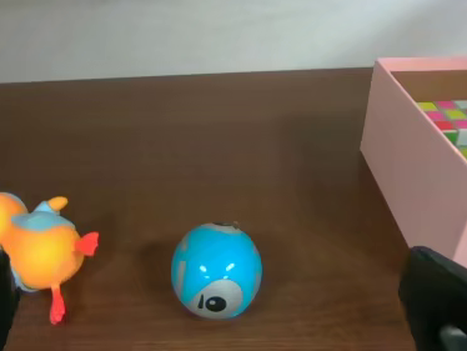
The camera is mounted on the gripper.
Is the 1 in finger gap too small to fit the ball?

yes

For a robot that picked up the orange toy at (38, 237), which way would it carry it to reach the ball, left or right in the frame?

right

